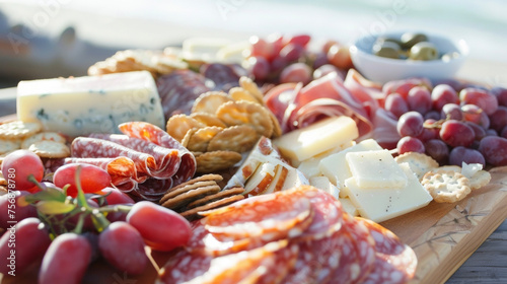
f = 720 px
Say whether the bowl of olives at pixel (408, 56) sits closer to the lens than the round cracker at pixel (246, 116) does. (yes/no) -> No
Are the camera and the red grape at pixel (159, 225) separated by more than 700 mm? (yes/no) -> No
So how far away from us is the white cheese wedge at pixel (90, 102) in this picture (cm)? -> 55.0
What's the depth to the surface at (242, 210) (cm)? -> 41.5
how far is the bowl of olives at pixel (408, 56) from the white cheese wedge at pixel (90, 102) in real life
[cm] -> 29.7
